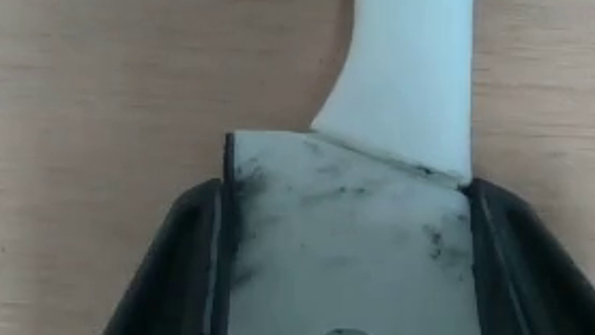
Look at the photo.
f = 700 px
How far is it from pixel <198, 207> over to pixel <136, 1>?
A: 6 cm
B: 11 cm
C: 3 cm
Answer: A
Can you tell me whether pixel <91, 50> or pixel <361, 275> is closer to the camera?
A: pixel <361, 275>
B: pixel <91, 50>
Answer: A
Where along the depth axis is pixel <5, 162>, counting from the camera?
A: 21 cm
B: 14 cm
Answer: B
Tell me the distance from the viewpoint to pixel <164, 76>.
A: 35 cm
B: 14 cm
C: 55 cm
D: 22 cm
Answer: B
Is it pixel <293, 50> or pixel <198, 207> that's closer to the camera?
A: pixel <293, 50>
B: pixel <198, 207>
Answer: B
